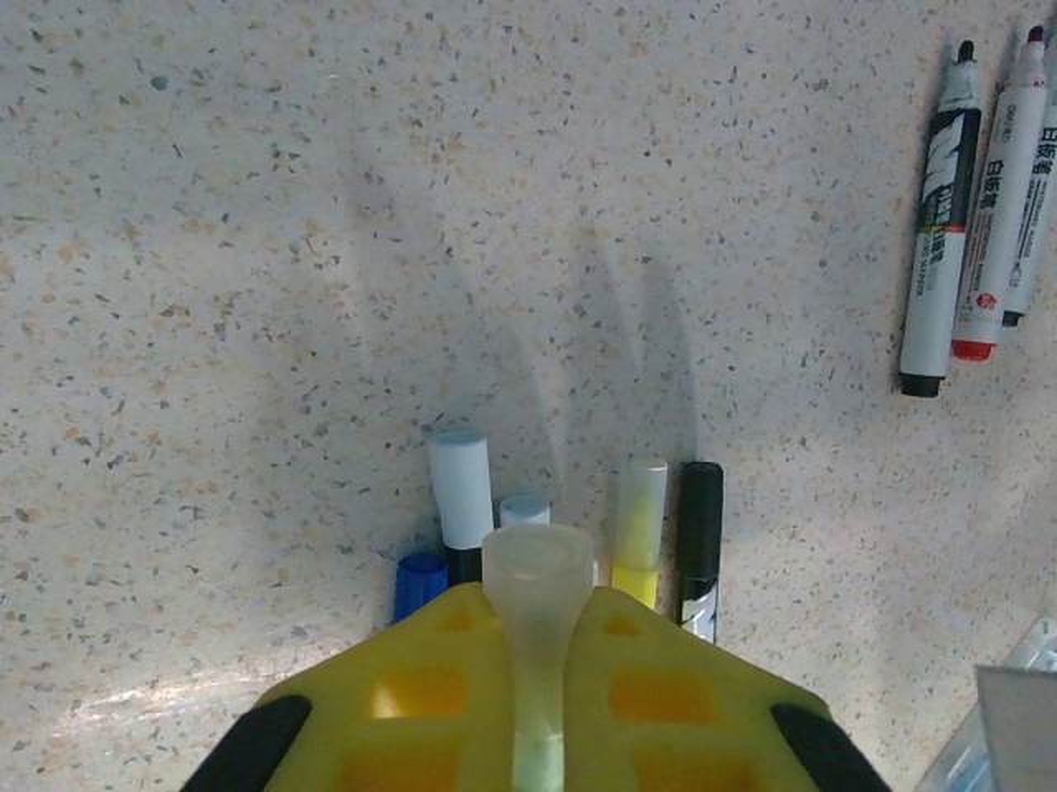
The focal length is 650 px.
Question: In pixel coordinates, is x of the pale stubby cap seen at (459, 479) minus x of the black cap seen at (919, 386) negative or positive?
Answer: negative

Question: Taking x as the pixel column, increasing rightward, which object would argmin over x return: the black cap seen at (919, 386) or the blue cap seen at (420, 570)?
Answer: the blue cap

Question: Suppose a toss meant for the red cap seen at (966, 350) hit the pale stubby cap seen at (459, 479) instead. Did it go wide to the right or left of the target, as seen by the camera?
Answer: left

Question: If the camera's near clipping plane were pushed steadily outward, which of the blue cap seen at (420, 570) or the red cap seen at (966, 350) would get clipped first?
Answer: the blue cap

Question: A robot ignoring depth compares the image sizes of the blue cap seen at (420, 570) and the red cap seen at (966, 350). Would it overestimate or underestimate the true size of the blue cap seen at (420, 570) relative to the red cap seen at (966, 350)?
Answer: overestimate

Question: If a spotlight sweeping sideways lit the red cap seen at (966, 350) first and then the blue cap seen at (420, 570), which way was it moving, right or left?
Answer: left

